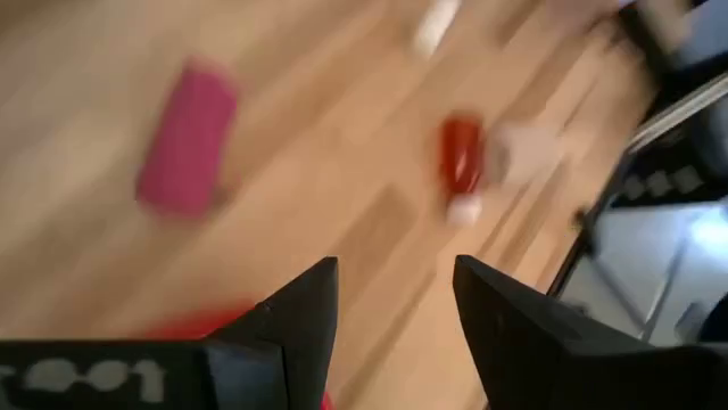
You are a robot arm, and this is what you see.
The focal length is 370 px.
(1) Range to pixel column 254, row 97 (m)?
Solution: 0.304 m
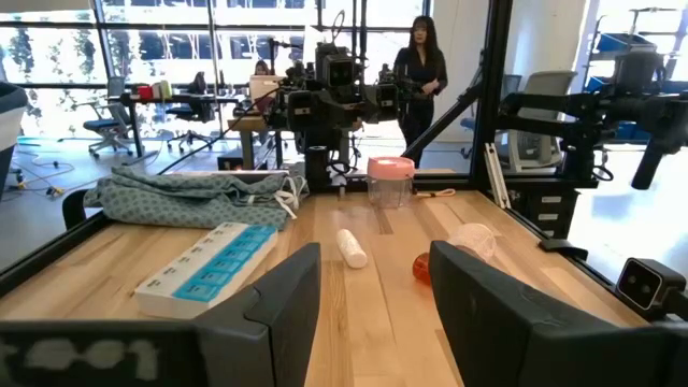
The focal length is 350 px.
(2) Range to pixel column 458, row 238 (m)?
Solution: 0.467 m
